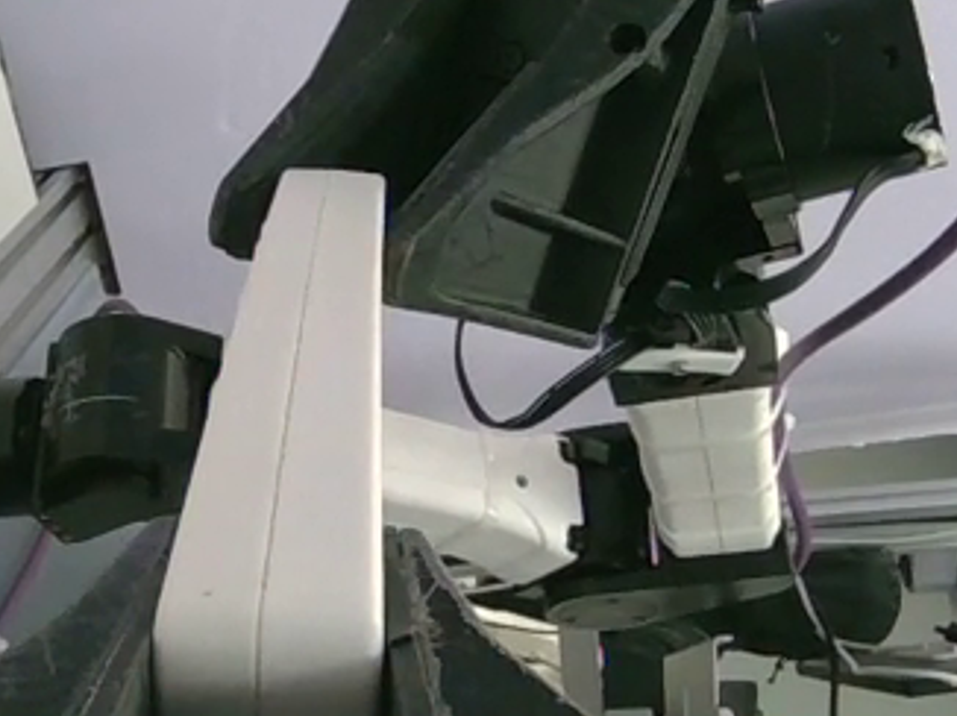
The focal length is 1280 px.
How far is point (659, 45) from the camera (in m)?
0.27
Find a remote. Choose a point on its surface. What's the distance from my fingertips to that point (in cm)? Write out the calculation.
Where the fingertips would meet: at (289, 545), depth: about 14.9 cm
Remote: at (280, 532), depth: about 11.7 cm
Forward = object depth - fingertip depth = 11.7 - 14.9 = -3.2 cm
Right of the fingertips: about 0.0 cm
Down from the fingertips: about -0.5 cm
Distance = sqrt(forward^2 + right^2 + down^2) = sqrt((-3.2)^2 + 0.0^2 + (-0.5)^2) = 3.2 cm
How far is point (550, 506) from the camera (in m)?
0.60
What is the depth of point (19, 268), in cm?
72.0
